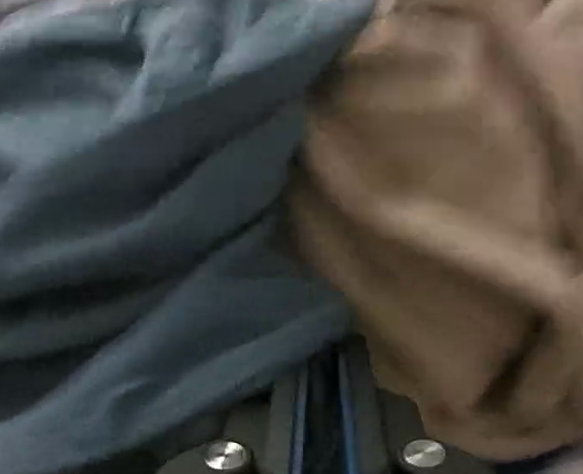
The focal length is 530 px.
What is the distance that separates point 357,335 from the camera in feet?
0.399

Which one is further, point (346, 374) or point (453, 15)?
point (453, 15)

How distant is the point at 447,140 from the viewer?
121 mm

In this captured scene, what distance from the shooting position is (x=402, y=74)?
0.403ft

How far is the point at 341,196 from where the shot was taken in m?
0.122

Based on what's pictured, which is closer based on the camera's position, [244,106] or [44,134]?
[244,106]

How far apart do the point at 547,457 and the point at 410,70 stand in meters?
0.111

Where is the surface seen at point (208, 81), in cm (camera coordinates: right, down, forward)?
(-2.0, -3.7, 12.3)

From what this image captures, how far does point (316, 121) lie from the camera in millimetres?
126

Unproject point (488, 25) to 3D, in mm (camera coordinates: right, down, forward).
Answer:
(52, -56, 126)

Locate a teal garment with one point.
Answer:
(4, 168)

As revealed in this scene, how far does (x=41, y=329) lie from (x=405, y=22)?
128 mm

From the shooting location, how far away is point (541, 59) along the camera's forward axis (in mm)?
124

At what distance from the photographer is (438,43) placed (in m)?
0.123

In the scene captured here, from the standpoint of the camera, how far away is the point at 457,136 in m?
0.121

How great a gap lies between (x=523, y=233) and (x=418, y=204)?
0.029 metres

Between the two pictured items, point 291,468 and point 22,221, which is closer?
point 291,468

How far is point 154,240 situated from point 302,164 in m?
0.041
